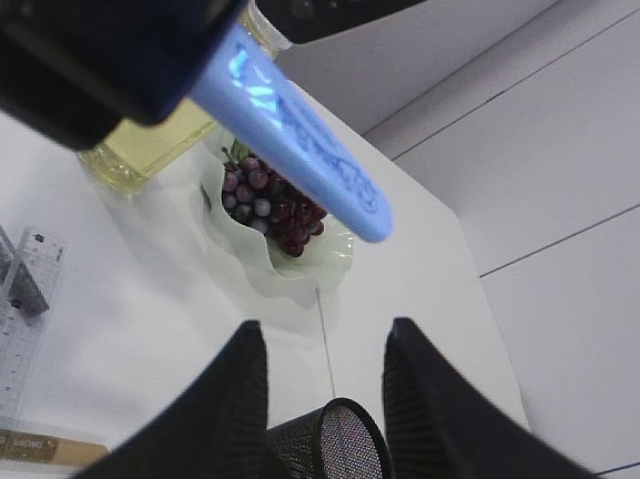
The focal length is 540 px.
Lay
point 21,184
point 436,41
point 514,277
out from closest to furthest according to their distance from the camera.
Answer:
point 21,184 → point 514,277 → point 436,41

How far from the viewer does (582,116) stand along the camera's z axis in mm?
1140

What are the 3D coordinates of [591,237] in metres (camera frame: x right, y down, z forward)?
(0.523, -0.003, 1.046)

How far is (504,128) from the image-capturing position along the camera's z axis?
50.05 inches

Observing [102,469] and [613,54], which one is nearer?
[102,469]

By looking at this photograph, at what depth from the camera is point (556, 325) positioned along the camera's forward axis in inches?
40.82

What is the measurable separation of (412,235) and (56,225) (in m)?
0.679

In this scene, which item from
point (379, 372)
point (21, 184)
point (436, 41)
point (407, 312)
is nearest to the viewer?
point (21, 184)

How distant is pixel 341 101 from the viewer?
1.447 meters

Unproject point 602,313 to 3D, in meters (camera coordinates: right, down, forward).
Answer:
(0.512, 0.133, 0.989)

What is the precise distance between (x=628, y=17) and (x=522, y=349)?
742 mm

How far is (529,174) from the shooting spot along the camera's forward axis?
1182 millimetres

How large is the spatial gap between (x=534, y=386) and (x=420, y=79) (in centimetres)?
82.3

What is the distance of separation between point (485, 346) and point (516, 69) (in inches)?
27.64

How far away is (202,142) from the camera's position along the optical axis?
58.2 centimetres

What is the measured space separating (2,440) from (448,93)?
4.378ft

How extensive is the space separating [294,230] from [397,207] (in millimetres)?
456

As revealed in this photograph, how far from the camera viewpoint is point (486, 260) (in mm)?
1185

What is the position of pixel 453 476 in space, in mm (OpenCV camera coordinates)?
(16, 29, 68)

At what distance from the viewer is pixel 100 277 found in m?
0.404

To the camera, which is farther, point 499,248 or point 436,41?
point 436,41

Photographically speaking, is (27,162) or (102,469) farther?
(27,162)

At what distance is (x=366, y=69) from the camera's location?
1.365m
